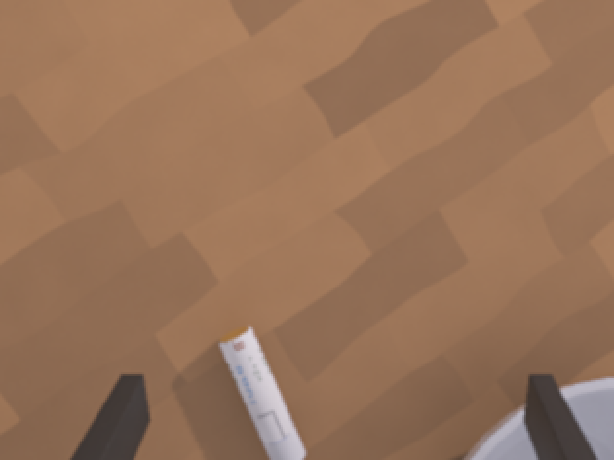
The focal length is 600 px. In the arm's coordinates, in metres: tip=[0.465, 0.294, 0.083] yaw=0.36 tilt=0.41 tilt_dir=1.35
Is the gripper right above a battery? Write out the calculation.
Battery: at (262, 398)
Going straight down, the gripper lands at: (311, 353)
Offset right in the picture ≈ -0.017 m
Offset up in the picture ≈ -0.009 m
Picture right, in the arm's axes = (cos(yaw), sin(yaw)) = (cos(0.36), sin(0.36)) = (0.936, 0.352)
Picture up, in the arm's axes = (-sin(yaw), cos(yaw)) = (-0.352, 0.936)
Move = offset right * picture right + offset up * picture up = -0.017 * (0.936, 0.352) + (-0.009) * (-0.352, 0.936) = (-0.013, -0.014) m
New position = tip + move = (0.465, 0.294) + (-0.013, -0.014) = (0.452, 0.280) m
Length of the move = sqrt((-0.013)^2 + (-0.014)^2) = 0.019 m
Lined up (within 0.02 m)? 0.019 < 0.02, so yes
